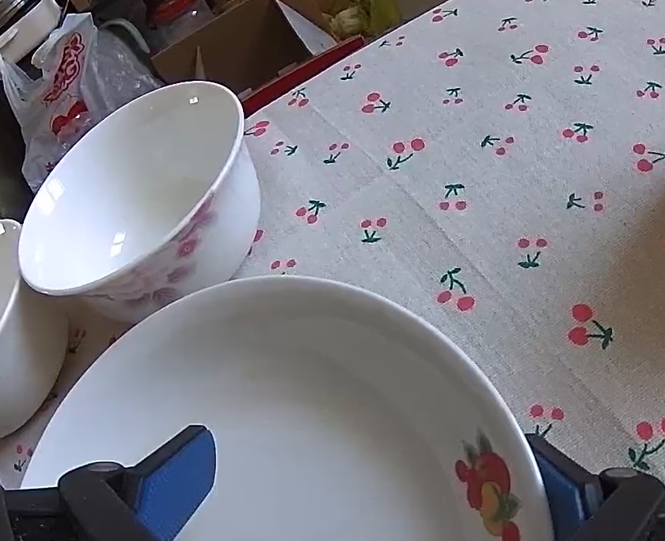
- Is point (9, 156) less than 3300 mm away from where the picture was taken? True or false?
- True.
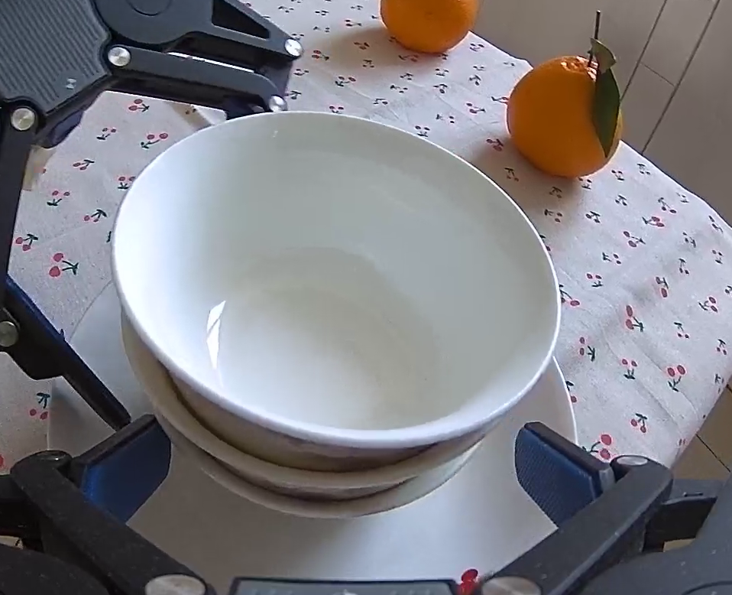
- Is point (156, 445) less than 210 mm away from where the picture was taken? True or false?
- True.
